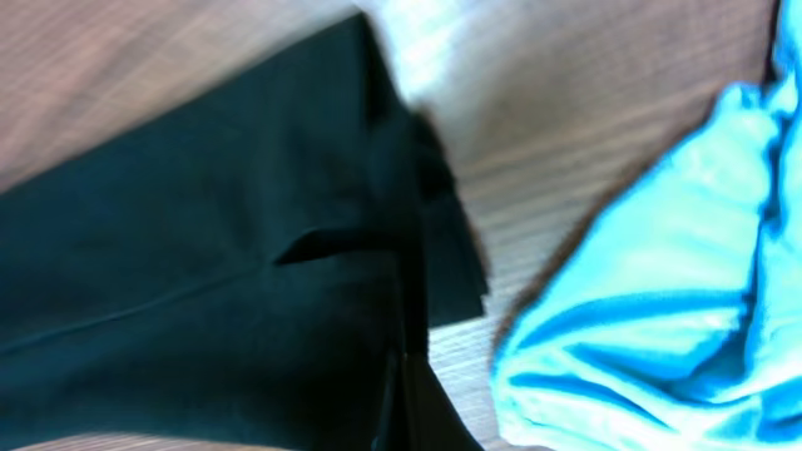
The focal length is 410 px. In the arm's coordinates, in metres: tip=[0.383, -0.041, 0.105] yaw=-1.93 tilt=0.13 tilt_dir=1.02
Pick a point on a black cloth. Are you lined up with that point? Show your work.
Black cloth: at (232, 251)
Going straight down, the gripper lands at: (428, 206)
Offset right in the picture ≈ -0.106 m
Offset up in the picture ≈ -0.032 m
Picture right, in the arm's axes = (cos(yaw), sin(yaw)) = (cos(-1.93), sin(-1.93)) = (-0.352, -0.936)
Picture up, in the arm's axes = (-sin(yaw), cos(yaw)) = (0.936, -0.352)
Move = offset right × picture right + offset up × picture up = -0.106 × (-0.352, -0.936) + (-0.032) × (0.936, -0.352) = (0.007, 0.110) m
New position = tip + move = (0.383, -0.041) + (0.007, 0.110) = (0.390, 0.069) m
Distance to move = √(0.007² + 0.110²) = 0.110 m
Lined up (within 0.02 m)? 0.110 ≥ 0.02, so no
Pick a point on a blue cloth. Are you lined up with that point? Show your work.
Blue cloth: at (647, 362)
Going straight down, the gripper lands at: (428, 206)
Offset right in the picture ≈ 0.116 m
Offset up in the picture ≈ -0.078 m
Picture right, in the arm's axes = (cos(yaw), sin(yaw)) = (cos(-1.93), sin(-1.93)) = (-0.352, -0.936)
Picture up, in the arm's axes = (-sin(yaw), cos(yaw)) = (0.936, -0.352)
Move = offset right × picture right + offset up × picture up = 0.116 × (-0.352, -0.936) + (-0.078) × (0.936, -0.352) = (-0.114, -0.081) m
New position = tip + move = (0.383, -0.041) + (-0.114, -0.081) = (0.269, -0.122) m
Distance to move = √((-0.114)² + (-0.081)²) = 0.140 m
Lined up (within 0.02 m)? 0.140 ≥ 0.02, so no
